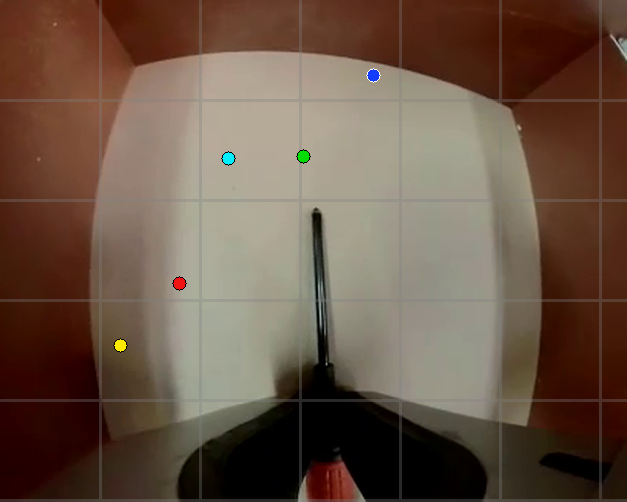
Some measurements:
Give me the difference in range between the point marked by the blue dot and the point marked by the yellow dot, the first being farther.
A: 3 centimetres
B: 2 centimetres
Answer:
A: 3 centimetres
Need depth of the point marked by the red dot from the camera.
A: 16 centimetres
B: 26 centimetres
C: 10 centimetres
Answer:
C: 10 centimetres
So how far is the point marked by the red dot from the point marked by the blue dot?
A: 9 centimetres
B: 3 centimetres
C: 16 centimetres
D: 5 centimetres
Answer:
C: 16 centimetres
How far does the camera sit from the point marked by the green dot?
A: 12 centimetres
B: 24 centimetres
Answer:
A: 12 centimetres
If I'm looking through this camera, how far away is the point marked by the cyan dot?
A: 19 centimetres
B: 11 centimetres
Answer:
B: 11 centimetres
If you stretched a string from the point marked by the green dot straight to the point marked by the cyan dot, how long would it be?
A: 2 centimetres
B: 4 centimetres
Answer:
B: 4 centimetres
